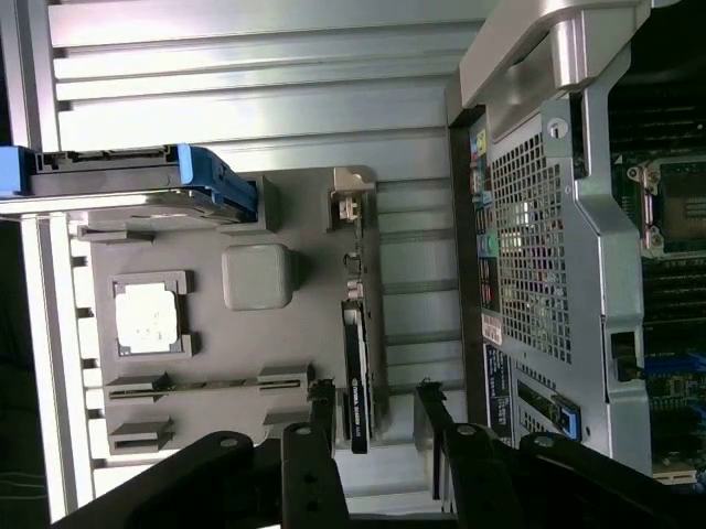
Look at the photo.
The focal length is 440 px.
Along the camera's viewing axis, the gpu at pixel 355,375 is 25.8 cm out.
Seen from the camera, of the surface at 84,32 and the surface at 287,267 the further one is the surface at 84,32.
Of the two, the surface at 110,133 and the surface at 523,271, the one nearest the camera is the surface at 523,271.
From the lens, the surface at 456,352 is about 33.9 cm away.
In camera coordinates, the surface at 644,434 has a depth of 17.2 cm.
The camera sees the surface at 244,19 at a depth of 33.0 cm.
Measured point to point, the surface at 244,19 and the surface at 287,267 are 24.0 cm apart.
